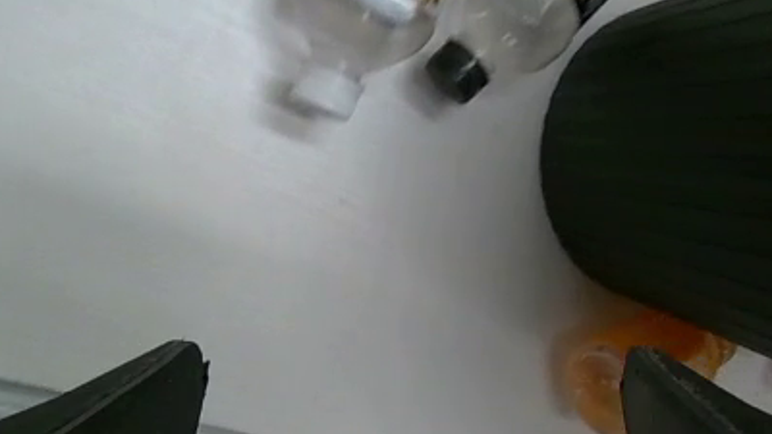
Along the tool axis, the white cap at (323, 89) sits beyond the tool tip by 7.9 inches.
To reach the white cap at (323, 89), the hand has to go left.
